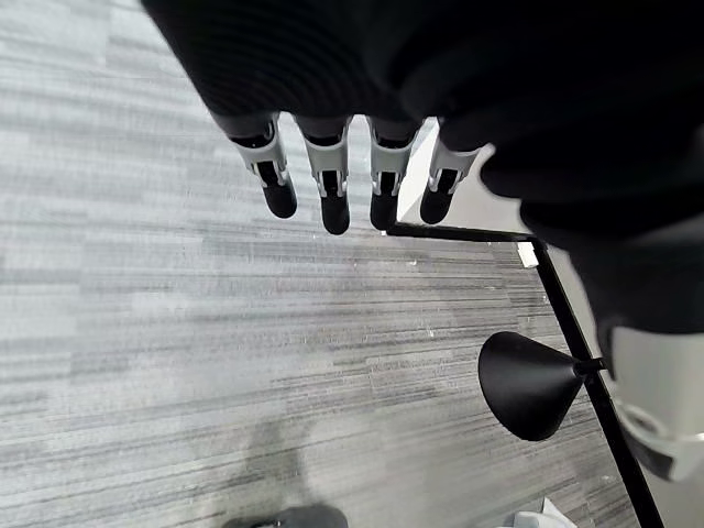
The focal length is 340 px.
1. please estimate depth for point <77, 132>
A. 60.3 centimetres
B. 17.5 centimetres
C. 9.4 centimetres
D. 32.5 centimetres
A
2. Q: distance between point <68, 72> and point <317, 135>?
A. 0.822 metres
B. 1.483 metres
A
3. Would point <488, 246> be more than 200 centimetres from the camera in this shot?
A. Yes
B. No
B
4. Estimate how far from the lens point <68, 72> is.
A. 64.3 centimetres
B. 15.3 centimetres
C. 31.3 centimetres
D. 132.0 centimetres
A
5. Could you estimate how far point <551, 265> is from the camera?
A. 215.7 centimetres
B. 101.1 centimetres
B
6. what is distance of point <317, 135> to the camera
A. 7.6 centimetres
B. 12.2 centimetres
B
